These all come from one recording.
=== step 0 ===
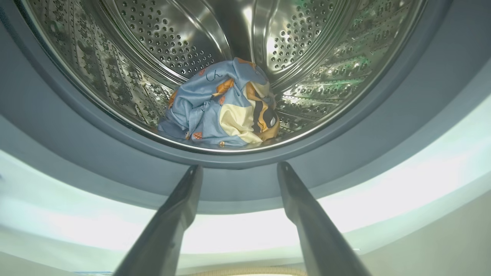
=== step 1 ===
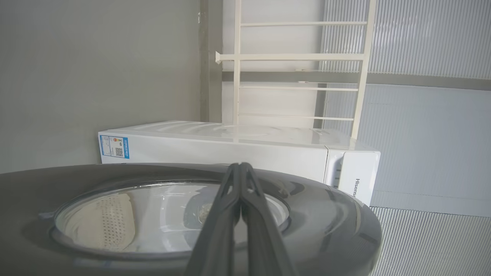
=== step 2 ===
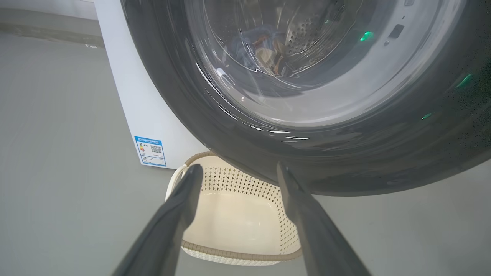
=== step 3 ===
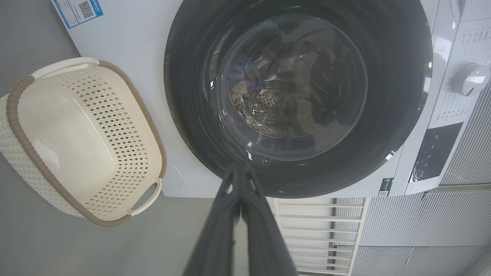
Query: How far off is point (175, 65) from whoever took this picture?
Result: The distance from the camera to point (175, 65) is 0.34 m.
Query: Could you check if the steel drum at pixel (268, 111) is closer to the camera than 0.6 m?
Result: Yes.
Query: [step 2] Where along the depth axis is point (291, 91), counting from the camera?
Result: The camera sees point (291, 91) at a depth of 0.38 m.
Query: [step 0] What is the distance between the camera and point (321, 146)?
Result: Point (321, 146) is at a depth of 0.20 m.
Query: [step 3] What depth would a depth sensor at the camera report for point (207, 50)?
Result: Seen from the camera, point (207, 50) lies at a depth of 0.33 m.
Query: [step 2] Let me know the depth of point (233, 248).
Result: Looking through the camera, point (233, 248) is about 0.44 m away.
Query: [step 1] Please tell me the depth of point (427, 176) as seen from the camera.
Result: From where the picture was taken, point (427, 176) is about 1.11 m away.
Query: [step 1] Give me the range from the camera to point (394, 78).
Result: Point (394, 78) is at a depth of 1.03 m.
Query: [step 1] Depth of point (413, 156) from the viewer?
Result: In camera coordinates, point (413, 156) has a depth of 1.10 m.
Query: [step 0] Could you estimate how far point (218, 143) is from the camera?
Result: From where the picture was taken, point (218, 143) is about 0.25 m away.
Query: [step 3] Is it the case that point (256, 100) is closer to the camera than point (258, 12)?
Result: No.
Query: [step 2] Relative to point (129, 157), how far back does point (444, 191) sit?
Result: The distance from the camera to point (444, 191) exceeds that to point (129, 157) by 0.11 m.
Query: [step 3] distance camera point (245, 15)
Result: The estimated depth of point (245, 15) from the camera is 0.30 m.
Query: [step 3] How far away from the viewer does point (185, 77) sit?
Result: The estimated depth of point (185, 77) from the camera is 0.35 m.
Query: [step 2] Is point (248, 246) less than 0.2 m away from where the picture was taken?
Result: No.
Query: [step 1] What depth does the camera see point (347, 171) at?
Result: By my estimate, point (347, 171) is 0.42 m from the camera.
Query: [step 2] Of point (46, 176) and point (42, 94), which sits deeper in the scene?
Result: Of point (46, 176) and point (42, 94), the one with the larger depth is point (42, 94).
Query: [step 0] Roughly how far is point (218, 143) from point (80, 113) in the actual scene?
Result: The estimated distance from point (80, 113) to point (218, 143) is 0.15 m.
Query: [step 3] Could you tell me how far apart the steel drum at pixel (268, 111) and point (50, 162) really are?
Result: The Euclidean distance from the steel drum at pixel (268, 111) to point (50, 162) measures 0.45 m.
